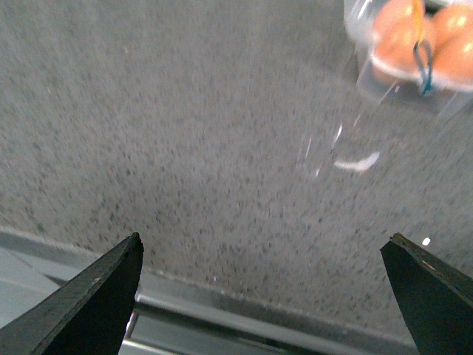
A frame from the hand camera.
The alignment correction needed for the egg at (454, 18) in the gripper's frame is 17.9 centimeters to the right and 6.5 centimeters up.
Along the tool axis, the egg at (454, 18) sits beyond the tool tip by 21.1 centimeters.
